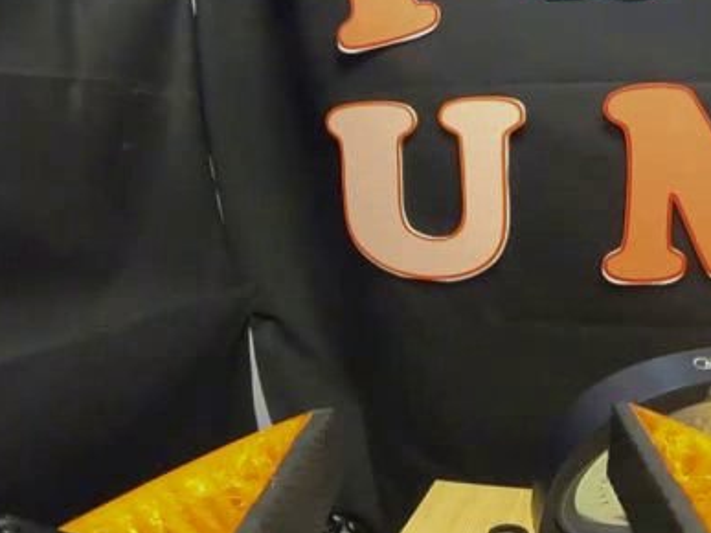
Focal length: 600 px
Operator: Along the viewing direction, how far away is the point at (98,24), in cm?
Robot: 76.0cm
Operator: how far apart the point at (708,493) and the point at (100,173)
Give it in cm.
Robot: 83.1cm
Operator: Say how far the point at (168,296) is from the point at (182,249). Give it in cm.
Robot: 9.7cm
Operator: Which is closer to the camera if you compare the point at (100,173) and the point at (414,456)?
Robot: the point at (100,173)
Operator: distance camera the point at (118,204)
Give it in cm.
Robot: 81.1cm
